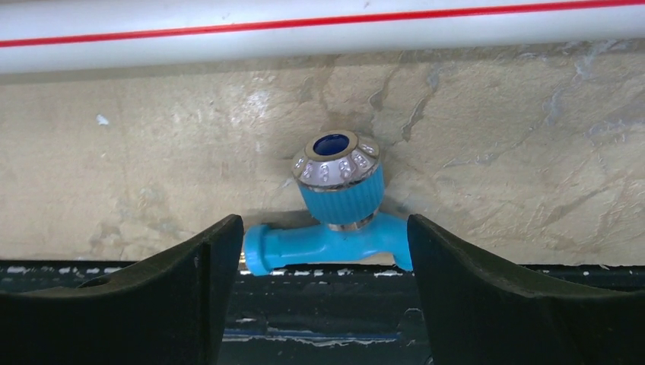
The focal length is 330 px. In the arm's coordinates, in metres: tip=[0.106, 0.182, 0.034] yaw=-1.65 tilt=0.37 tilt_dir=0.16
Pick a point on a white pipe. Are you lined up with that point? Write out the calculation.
White pipe: pixel (61, 34)
Spot straight below the gripper: (325, 221)
Offset right in the picture: about -0.095 m
Offset up in the picture: about 0.078 m
Picture right, in the arm's axes = (cos(yaw), sin(yaw)) = (cos(-1.65), sin(-1.65)) = (-0.079, -0.997)
Picture up, in the arm's axes = (-sin(yaw), cos(yaw)) = (0.997, -0.079)
Move = offset right * picture right + offset up * picture up = -0.095 * (-0.079, -0.997) + 0.078 * (0.997, -0.079) = (0.085, 0.089) m
New position = tip + move = (0.106, 0.182) + (0.085, 0.089) = (0.191, 0.271) m
Distance to move = sqrt(0.085^2 + 0.089^2) = 0.123 m
Lined up (within 0.02 m)? 0.123 >= 0.02, so no
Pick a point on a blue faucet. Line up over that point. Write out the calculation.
Blue faucet: pixel (337, 167)
Spot straight below the gripper: (325, 221)
Offset right in the picture: about 0.006 m
Offset up in the picture: about 0.031 m
Picture right, in the arm's axes = (cos(yaw), sin(yaw)) = (cos(-1.65), sin(-1.65)) = (-0.079, -0.997)
Picture up, in the arm's axes = (-sin(yaw), cos(yaw)) = (0.997, -0.079)
Move = offset right * picture right + offset up * picture up = 0.006 * (-0.079, -0.997) + 0.031 * (0.997, -0.079) = (0.030, -0.008) m
New position = tip + move = (0.106, 0.182) + (0.030, -0.008) = (0.136, 0.174) m
Distance to move = sqrt(0.030^2 + (-0.008)^2) = 0.031 m
Already lined up (within 0.02 m)? 0.031 >= 0.02, so no
